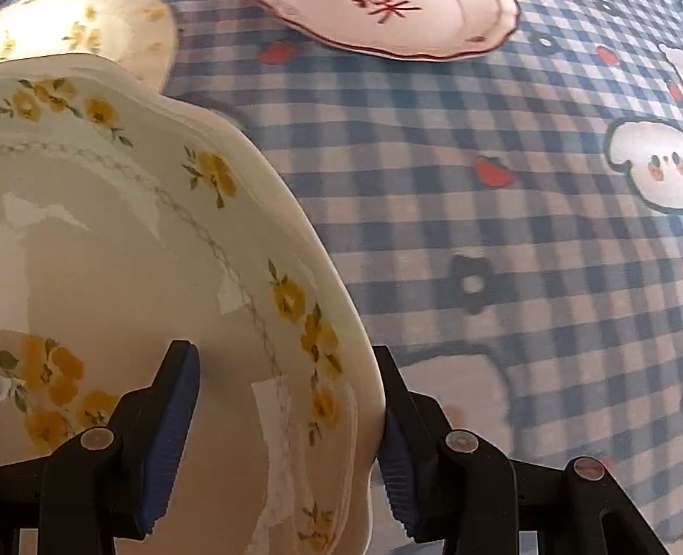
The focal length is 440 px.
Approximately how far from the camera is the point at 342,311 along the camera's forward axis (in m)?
0.098

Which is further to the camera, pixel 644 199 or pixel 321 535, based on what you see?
pixel 644 199

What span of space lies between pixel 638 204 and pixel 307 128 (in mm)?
206

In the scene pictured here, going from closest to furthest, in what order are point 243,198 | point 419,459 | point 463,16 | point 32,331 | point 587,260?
point 419,459 < point 243,198 < point 32,331 < point 587,260 < point 463,16

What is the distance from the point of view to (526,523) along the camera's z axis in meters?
0.073

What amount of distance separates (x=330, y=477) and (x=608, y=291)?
18.1 centimetres

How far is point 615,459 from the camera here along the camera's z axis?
17.3 cm

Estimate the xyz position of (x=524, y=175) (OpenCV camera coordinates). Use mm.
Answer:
(101, -53, 222)

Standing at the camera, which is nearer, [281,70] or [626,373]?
[626,373]

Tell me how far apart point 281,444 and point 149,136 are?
0.089 metres

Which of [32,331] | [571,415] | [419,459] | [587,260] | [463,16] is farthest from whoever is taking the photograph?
[463,16]

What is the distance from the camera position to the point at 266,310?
11.2 cm

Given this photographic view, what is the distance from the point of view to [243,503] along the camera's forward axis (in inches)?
4.53

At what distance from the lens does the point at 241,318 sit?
4.59 inches

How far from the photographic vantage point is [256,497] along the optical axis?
115 millimetres

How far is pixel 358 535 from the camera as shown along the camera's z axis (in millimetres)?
92

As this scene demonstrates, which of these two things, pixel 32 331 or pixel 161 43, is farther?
pixel 161 43

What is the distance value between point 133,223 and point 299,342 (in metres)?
0.059

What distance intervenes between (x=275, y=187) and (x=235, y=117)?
0.140 m

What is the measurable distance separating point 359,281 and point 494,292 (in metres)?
0.063

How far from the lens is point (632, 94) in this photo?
0.264 metres

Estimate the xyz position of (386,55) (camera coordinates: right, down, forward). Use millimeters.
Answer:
(25, -110, 201)

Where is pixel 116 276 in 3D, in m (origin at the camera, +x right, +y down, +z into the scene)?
(-0.067, 0.000, 0.121)
